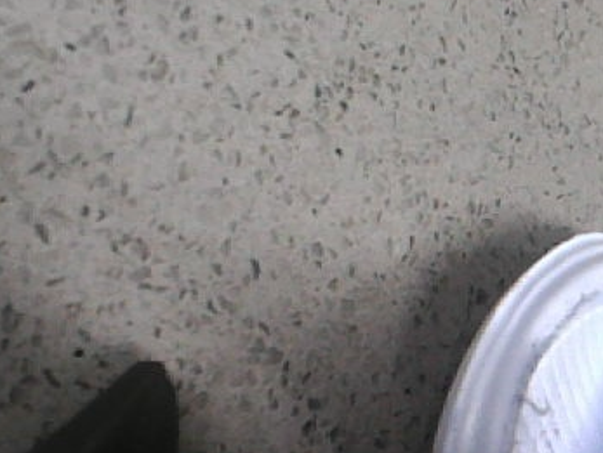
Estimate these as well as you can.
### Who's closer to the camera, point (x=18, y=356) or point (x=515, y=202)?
point (x=18, y=356)

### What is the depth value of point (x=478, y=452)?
13.2 centimeters

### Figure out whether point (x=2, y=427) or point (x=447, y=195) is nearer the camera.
point (x=2, y=427)

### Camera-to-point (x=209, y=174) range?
14.1 centimeters

